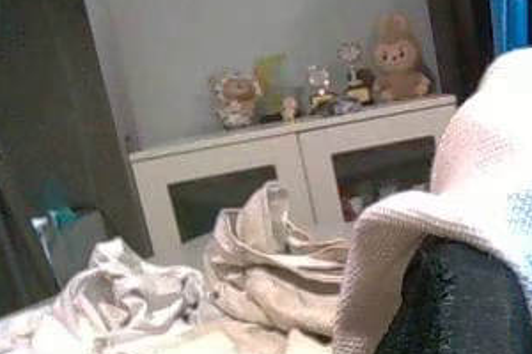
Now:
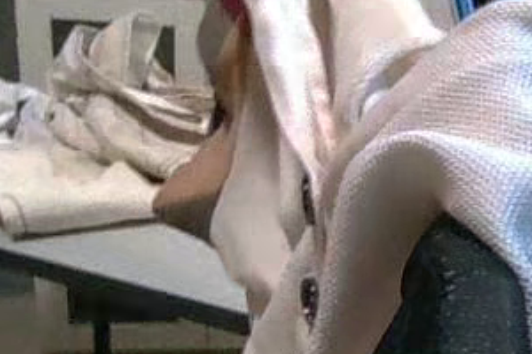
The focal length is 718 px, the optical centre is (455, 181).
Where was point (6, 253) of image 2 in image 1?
out of view
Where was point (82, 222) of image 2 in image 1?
out of view
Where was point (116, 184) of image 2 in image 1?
out of view
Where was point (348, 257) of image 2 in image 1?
on the gripper
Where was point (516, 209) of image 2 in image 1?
moved
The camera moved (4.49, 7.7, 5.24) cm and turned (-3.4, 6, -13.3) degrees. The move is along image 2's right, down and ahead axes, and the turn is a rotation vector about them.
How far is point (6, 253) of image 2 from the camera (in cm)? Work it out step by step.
Match in image 1: out of view, so can't triangulate
Depth ≈ 50.2 cm
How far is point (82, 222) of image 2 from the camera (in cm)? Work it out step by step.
Match in image 1: out of view, so can't triangulate
Depth ≈ 55.1 cm
